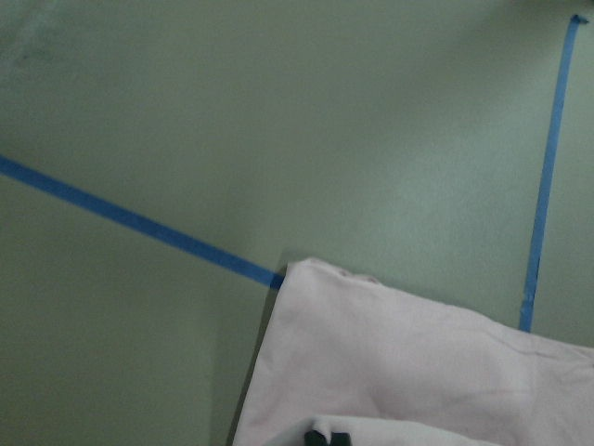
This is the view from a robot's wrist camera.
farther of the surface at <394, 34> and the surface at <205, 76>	surface at <394, 34>
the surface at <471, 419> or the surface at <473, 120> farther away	surface at <473, 120>
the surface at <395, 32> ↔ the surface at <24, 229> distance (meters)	0.31
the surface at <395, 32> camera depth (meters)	0.36
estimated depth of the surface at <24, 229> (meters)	0.26
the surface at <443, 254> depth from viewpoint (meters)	0.32
